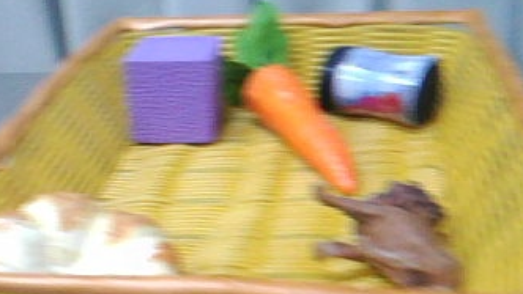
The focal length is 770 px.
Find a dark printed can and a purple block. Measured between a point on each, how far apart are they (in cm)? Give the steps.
Dark printed can: at (366, 82), depth: about 54.0 cm
Purple block: at (174, 71), depth: about 51.8 cm
Offset across the image: about 13.3 cm
Depth offset = 54.0 - 51.8 = 2.2 cm
Distance = sqrt(offset across the image^2 + depth offset^2) = sqrt(13.3^2 + 2.2^2) = 13.5 cm
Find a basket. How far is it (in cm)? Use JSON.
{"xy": [243, 217], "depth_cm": 45.8}
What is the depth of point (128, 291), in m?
0.277
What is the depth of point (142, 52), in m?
0.536
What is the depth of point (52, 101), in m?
0.505
